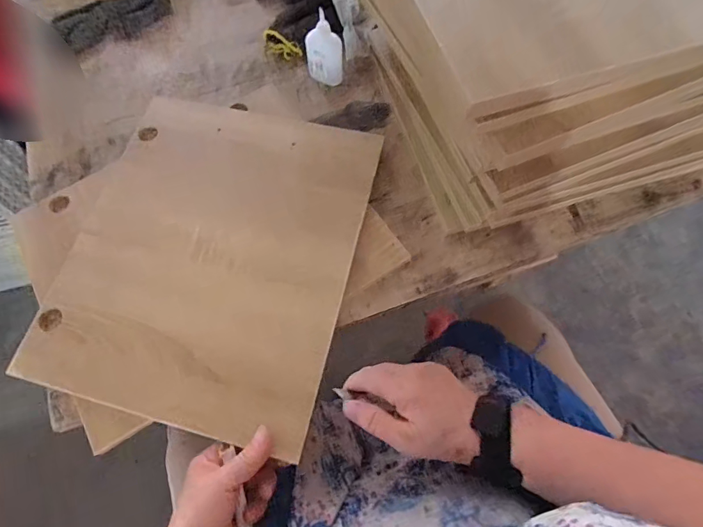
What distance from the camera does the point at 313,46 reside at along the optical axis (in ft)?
1.75

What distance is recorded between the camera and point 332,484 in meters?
0.41

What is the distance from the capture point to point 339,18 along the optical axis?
1.940 feet

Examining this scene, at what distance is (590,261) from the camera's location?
143.1 centimetres

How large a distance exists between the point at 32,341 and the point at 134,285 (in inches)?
4.63

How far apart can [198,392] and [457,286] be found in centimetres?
29.2

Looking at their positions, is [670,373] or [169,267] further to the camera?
[670,373]

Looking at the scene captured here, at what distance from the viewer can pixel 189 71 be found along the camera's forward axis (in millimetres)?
596

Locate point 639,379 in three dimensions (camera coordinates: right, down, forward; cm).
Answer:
(87.4, 35.6, 136.4)

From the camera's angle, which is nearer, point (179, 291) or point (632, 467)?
point (632, 467)

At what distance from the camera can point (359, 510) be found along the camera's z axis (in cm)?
39.6

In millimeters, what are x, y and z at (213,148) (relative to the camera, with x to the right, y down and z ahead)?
(-169, -140, 499)

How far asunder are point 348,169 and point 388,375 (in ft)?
0.79

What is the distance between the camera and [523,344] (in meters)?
0.50

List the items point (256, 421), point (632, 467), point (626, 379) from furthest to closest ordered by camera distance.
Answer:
1. point (626, 379)
2. point (256, 421)
3. point (632, 467)

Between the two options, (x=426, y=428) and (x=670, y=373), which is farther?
(x=670, y=373)

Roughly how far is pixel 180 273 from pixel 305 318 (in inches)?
5.80

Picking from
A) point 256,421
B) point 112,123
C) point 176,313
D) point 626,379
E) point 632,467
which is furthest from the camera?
point 626,379

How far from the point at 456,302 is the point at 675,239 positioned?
144.6cm

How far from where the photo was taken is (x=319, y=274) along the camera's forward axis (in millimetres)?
447

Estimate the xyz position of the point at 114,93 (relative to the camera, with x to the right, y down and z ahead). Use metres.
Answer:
(-0.340, -0.243, 0.573)

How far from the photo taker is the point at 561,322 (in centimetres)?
140.0

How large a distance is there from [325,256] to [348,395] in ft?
0.48
